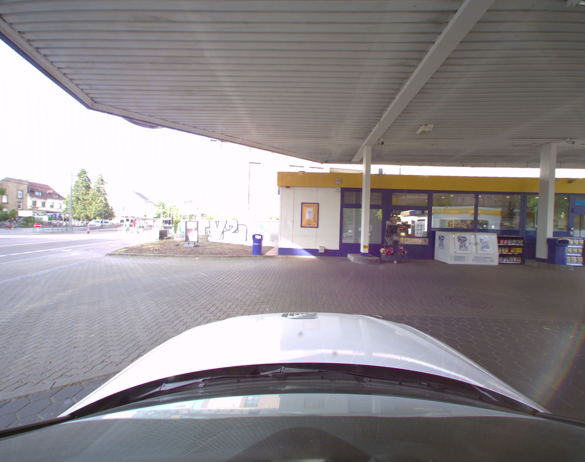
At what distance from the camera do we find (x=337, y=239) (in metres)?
9.38

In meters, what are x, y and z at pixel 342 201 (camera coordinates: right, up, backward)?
(1.94, 1.18, -9.30)

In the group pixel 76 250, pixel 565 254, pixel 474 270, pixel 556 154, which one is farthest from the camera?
pixel 76 250

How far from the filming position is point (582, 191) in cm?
890

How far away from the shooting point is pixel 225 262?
28.3 ft

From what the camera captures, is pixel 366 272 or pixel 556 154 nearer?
pixel 366 272

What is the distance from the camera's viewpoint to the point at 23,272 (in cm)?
743

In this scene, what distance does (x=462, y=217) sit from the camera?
45.3ft

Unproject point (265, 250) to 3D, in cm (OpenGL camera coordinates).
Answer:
(-168, -112, -1205)

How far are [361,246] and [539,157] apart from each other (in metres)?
7.58

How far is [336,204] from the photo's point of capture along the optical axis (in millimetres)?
9350

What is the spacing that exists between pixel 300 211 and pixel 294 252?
5.75 ft

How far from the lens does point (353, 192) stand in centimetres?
935

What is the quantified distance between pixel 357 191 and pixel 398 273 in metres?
3.95

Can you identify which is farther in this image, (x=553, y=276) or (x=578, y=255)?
(x=578, y=255)

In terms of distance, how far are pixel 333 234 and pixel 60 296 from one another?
8282 millimetres

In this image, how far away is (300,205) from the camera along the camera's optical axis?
935 cm

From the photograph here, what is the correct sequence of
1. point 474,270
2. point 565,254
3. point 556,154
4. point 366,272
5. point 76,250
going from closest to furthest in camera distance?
point 366,272 < point 474,270 < point 565,254 < point 556,154 < point 76,250

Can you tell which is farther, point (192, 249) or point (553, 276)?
point (192, 249)

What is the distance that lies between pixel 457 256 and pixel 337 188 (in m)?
5.24

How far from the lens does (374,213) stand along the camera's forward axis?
9359 millimetres

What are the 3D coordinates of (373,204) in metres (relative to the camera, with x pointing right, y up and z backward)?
(3.25, 1.06, -9.27)

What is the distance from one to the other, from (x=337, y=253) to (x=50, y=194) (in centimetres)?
9862
